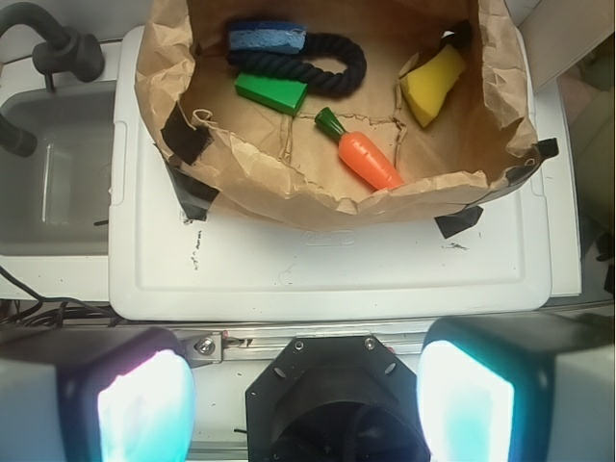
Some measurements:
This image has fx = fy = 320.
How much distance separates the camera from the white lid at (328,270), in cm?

About 28.7 cm

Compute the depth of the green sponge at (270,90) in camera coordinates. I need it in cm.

About 28.4 cm

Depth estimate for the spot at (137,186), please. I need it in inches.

About 11.7 in

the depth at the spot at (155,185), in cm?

About 29.8 cm

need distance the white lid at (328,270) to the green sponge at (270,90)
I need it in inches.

About 6.7 in

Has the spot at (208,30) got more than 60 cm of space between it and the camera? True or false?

False

